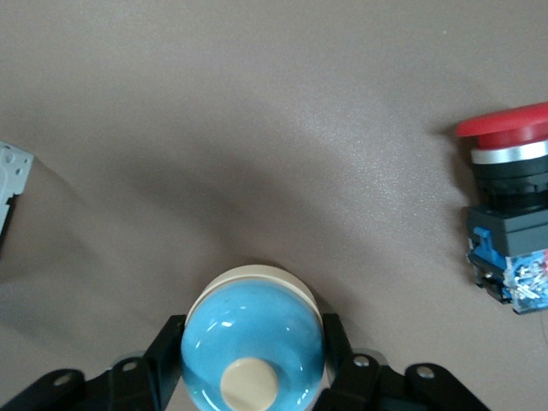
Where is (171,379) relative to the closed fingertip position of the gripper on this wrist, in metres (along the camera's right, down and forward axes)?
(-0.032, 0.011, -0.030)

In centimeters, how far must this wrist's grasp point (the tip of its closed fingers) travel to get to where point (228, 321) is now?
4.7

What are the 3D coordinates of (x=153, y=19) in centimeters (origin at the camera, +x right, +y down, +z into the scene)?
(-5.4, -8.3, 14.6)

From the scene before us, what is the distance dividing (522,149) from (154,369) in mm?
154

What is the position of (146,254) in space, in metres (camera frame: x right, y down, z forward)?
(-0.062, 0.023, 0.159)

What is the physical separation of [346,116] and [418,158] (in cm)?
3.7

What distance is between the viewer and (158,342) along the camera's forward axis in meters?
0.13

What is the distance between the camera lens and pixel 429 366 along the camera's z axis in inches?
4.12

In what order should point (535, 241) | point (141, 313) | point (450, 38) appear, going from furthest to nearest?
point (141, 313), point (450, 38), point (535, 241)

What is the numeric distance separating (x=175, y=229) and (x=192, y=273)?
22mm

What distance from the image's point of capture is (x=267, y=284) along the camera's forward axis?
13.2 centimetres

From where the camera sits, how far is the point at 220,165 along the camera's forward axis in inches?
6.00

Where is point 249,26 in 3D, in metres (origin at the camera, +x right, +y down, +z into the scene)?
(-0.012, -0.079, 0.144)

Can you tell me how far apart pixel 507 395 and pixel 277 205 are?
14.4 centimetres

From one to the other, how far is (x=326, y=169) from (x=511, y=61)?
92 millimetres

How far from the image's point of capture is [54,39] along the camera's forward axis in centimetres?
14.9

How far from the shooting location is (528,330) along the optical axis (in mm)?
155

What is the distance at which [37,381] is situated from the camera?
10.1 centimetres

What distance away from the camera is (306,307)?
0.13 meters

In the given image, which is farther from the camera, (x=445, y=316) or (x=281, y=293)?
(x=445, y=316)

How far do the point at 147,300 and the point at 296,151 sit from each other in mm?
102

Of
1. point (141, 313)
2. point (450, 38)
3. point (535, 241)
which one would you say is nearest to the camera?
point (535, 241)

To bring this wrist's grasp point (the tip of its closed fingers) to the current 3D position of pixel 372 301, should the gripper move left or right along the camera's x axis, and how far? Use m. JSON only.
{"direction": "right", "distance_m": 0.057}

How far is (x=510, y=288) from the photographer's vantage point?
0.13 m

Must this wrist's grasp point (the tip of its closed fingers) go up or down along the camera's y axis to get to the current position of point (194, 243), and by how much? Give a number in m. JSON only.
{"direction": "up", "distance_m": 0.042}

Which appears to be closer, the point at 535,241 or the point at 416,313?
the point at 535,241

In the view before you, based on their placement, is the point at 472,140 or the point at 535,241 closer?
the point at 535,241
